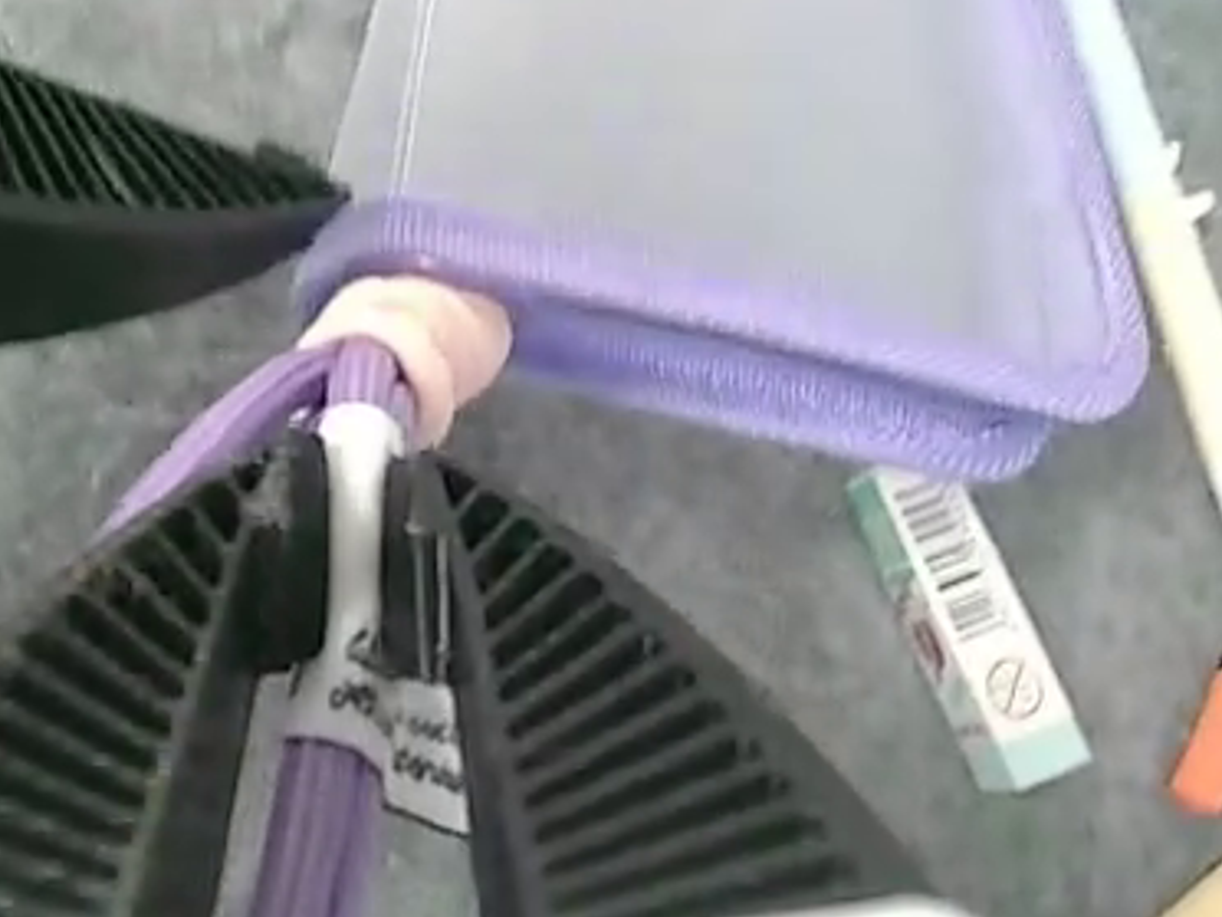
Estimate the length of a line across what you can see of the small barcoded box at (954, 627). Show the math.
Real span ≈ 2.1 cm
Opposite edges: (910, 648), (1017, 598)
Span in the image = √((1017 − 910)² + (648 − 598)²) = 118 px
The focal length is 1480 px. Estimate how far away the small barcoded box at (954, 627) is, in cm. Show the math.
Distance from the camera = focal length × real span / span in the image = 1480 × 2.1 / 118 = 26.3 cm
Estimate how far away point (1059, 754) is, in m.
0.256
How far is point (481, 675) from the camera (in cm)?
10.0
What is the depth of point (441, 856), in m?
0.252
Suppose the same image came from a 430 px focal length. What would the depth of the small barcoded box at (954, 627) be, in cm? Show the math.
Distance from the camera = focal length × real span / span in the image = 430 × 2.1 / 118 = 7.7 cm
